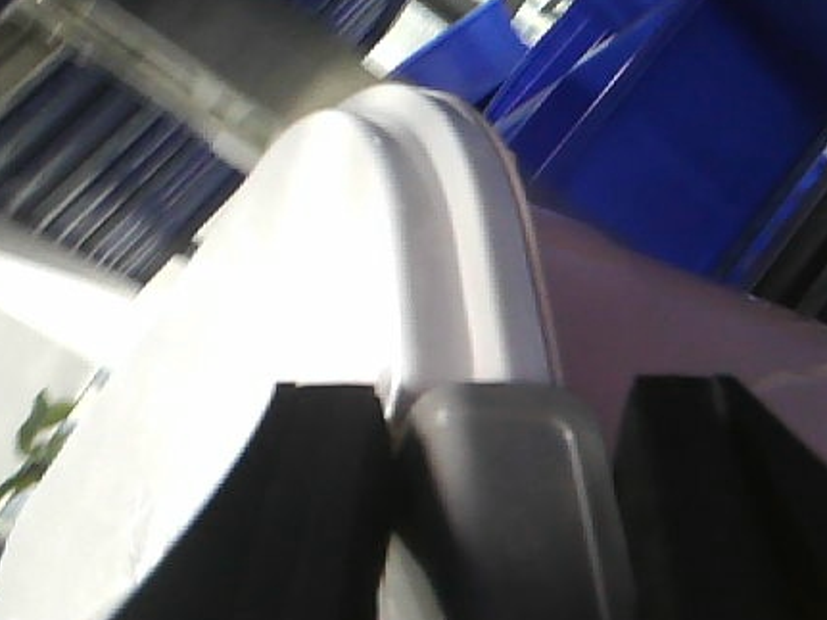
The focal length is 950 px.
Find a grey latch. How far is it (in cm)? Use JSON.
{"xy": [505, 526], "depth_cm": 9.7}
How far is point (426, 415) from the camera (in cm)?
10.9
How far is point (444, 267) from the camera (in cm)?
14.8
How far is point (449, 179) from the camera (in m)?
0.159
